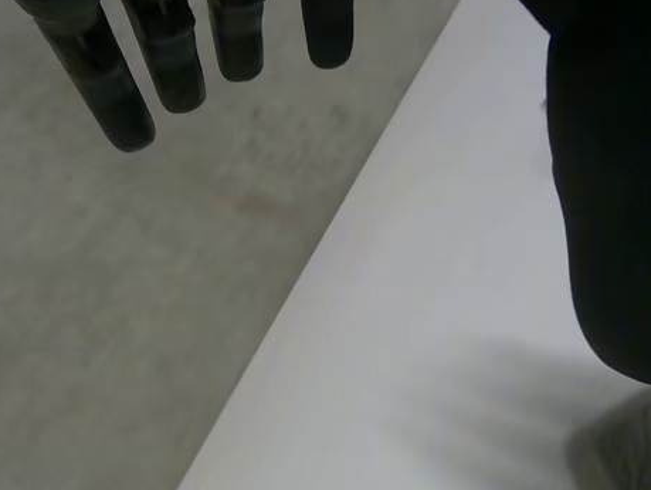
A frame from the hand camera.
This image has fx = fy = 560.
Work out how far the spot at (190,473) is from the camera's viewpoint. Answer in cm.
69.8 centimetres.

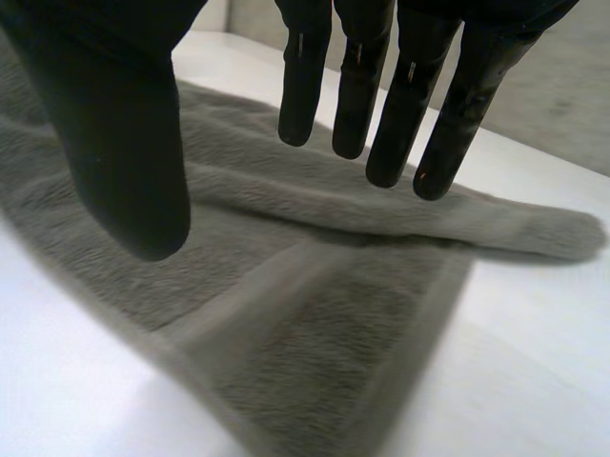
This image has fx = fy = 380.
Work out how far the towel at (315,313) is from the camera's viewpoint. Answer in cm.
21.5 centimetres.

